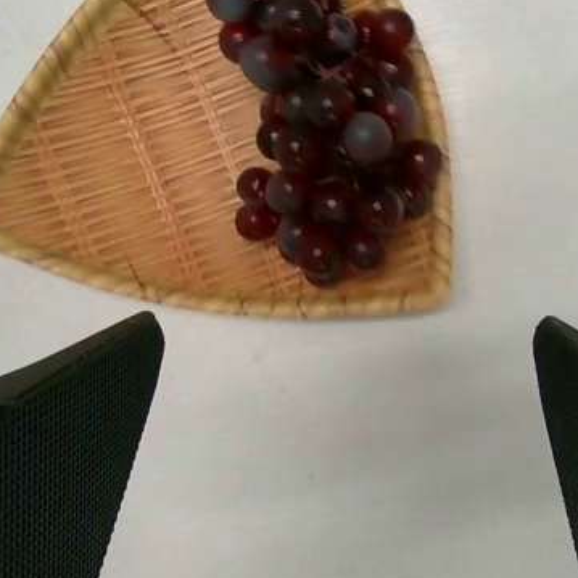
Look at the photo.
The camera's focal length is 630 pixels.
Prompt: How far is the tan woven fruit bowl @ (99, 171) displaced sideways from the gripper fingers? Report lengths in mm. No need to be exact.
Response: 129 mm to the left

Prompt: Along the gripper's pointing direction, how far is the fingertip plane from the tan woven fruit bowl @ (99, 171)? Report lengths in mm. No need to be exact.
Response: 147 mm

